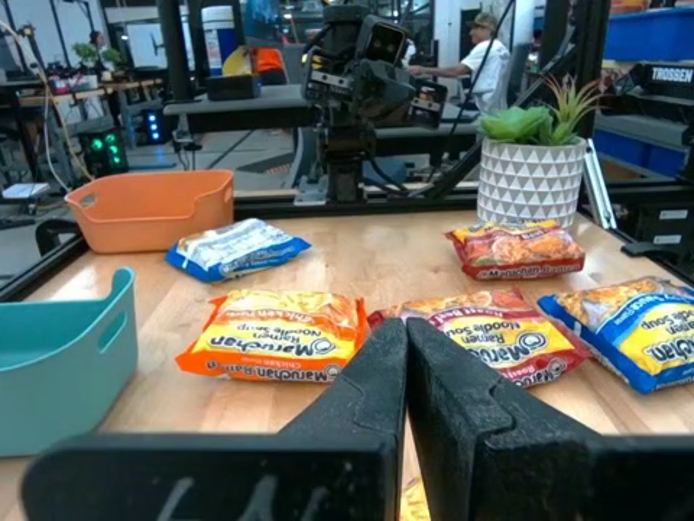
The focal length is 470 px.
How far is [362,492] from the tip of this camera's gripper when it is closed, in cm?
7.5

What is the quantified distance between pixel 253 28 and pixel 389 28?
2.439 feet

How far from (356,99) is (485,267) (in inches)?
9.22

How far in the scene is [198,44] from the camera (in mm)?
1241

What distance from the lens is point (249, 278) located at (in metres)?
0.551

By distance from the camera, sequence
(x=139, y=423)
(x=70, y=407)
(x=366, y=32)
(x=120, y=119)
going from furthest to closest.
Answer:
(x=120, y=119), (x=366, y=32), (x=139, y=423), (x=70, y=407)

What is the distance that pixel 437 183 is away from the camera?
0.738 metres

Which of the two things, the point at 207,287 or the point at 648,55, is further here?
the point at 648,55

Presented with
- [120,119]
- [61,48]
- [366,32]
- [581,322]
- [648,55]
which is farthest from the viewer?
[120,119]

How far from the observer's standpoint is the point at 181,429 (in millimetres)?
325

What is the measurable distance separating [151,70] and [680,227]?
5864mm

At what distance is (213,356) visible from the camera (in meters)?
0.351

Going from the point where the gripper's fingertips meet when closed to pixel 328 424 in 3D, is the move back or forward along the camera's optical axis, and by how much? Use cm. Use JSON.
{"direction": "back", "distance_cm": 4.8}

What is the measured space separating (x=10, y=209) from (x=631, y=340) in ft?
15.411

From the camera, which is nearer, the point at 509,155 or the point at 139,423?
the point at 139,423

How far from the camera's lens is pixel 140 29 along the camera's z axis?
5.224m

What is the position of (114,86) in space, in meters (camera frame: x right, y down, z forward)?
(-2.413, -1.815, 4.948)

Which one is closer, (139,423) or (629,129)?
(139,423)

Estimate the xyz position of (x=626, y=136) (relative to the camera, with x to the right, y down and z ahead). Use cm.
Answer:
(165.8, -73.3, 270.4)

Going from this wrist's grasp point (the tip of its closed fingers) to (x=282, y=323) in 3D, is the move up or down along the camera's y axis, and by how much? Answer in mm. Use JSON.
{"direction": "down", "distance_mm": 32}

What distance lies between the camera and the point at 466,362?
0.264 ft

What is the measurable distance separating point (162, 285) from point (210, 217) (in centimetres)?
12.0

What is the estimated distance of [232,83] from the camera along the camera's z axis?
1.111m

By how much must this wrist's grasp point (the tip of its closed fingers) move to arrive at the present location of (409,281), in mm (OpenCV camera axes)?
(56, 3, 411)

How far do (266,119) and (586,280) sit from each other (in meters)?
0.814

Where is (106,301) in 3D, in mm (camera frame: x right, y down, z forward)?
(-202, 35, 398)

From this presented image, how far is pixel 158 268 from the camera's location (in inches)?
23.18
